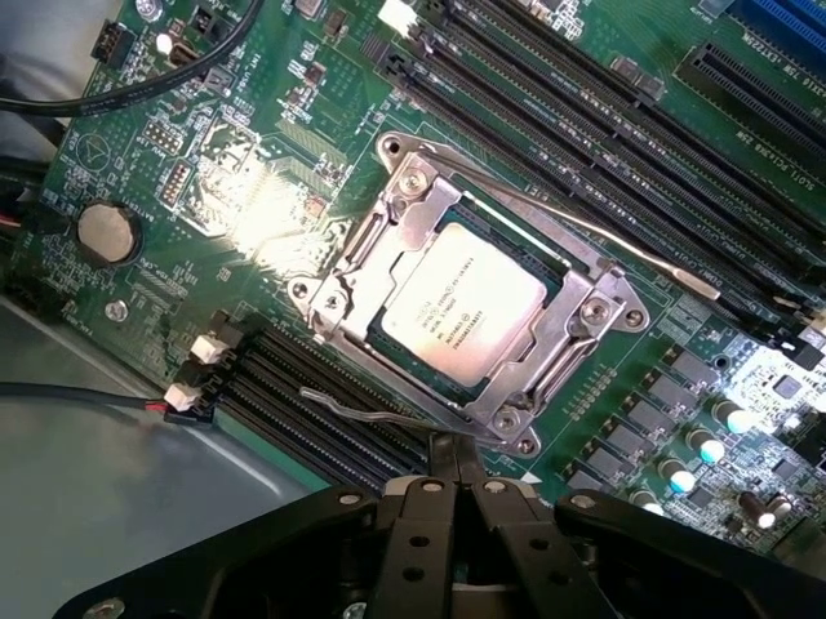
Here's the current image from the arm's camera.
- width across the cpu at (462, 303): 3.7 cm
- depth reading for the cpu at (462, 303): 15.8 cm
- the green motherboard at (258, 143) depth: 16.3 cm
